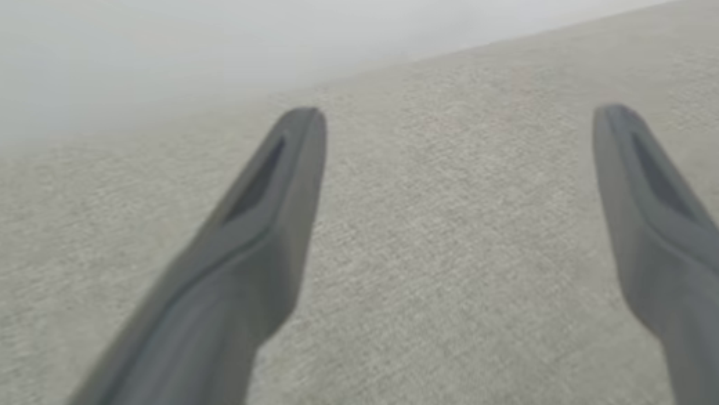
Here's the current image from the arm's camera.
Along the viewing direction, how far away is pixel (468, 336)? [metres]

approximately 0.197 m

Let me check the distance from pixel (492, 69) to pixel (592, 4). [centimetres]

approximately 36.1 cm

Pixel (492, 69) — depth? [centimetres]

approximately 34.9 cm

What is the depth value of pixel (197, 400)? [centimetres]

approximately 7.3 cm

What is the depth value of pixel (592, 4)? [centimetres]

approximately 64.3 cm

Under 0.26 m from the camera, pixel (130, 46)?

no

